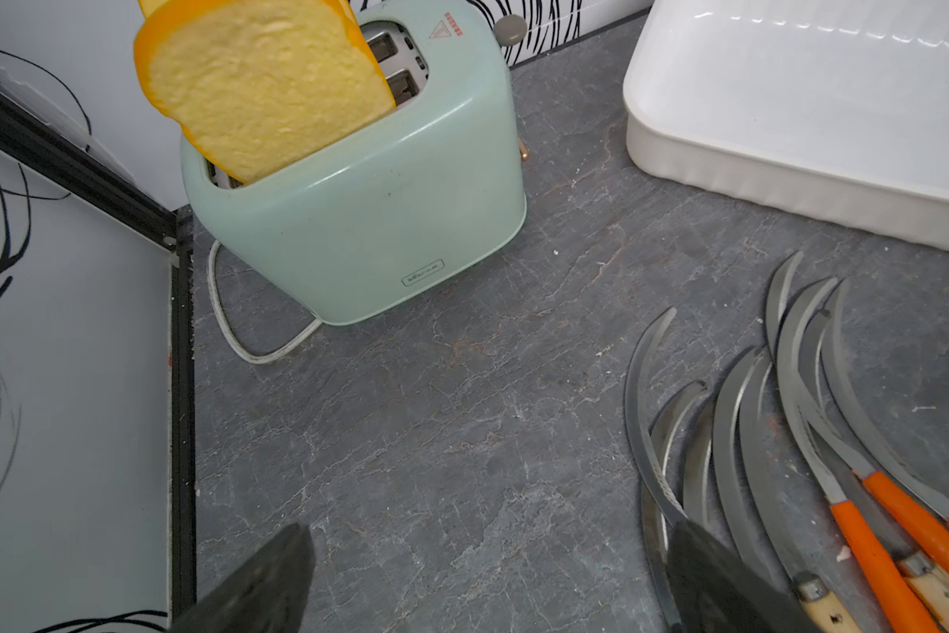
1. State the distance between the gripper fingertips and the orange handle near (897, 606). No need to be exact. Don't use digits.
thirty centimetres
